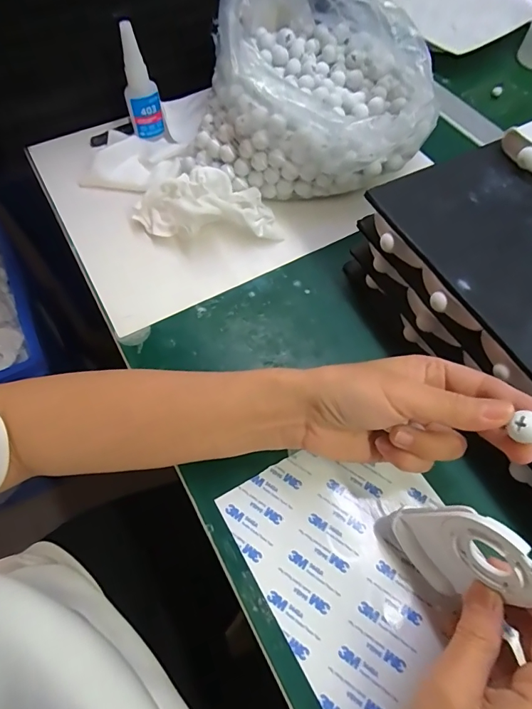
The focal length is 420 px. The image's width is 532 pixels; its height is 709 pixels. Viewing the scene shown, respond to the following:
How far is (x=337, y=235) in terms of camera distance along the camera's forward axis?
1.365 ft

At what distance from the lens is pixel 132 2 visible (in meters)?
0.403

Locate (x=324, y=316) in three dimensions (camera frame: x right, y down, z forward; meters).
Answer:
(0.051, -0.033, 0.372)

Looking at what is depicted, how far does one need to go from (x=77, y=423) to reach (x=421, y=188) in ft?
0.985

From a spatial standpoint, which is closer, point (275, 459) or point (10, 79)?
point (275, 459)

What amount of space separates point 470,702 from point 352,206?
0.389m

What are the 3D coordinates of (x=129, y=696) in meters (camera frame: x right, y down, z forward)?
(-0.099, 0.249, 0.296)

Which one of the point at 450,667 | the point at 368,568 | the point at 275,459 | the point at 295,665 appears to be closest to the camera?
the point at 450,667

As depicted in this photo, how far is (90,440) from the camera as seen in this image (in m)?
0.272

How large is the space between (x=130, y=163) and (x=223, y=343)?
0.776 feet

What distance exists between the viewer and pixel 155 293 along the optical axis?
0.427m

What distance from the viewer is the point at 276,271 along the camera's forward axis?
39.3 centimetres

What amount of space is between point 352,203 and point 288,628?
1.228ft

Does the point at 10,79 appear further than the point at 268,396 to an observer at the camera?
Yes

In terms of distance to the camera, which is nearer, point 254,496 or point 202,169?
point 254,496

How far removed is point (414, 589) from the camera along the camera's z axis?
268 mm

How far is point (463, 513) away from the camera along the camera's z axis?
0.218 meters

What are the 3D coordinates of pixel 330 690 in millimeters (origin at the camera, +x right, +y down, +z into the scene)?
(37, 194, 240)

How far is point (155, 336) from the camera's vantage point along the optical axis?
354 millimetres

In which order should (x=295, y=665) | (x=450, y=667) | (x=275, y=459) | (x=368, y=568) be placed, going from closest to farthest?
(x=450, y=667), (x=295, y=665), (x=368, y=568), (x=275, y=459)

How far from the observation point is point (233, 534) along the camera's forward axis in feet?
0.915

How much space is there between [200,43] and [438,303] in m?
0.403

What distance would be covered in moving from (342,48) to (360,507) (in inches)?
18.65
